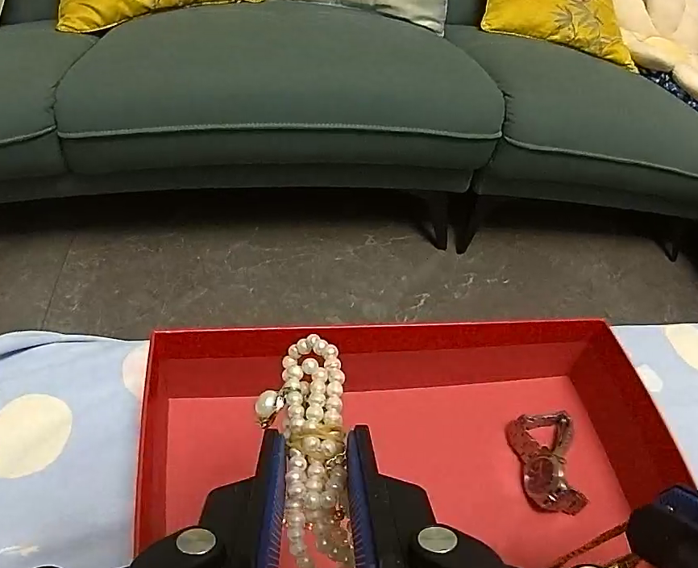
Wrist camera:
What's the camera's distance to the red tray at (479, 357)?

25.4 centimetres

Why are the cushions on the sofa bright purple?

The cushions aren't purple; they are mostly yellow, with some pale ones.

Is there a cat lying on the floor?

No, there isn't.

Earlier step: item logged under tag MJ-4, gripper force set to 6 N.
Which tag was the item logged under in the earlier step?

Tag MJ-4

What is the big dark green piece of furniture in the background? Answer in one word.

Sofa

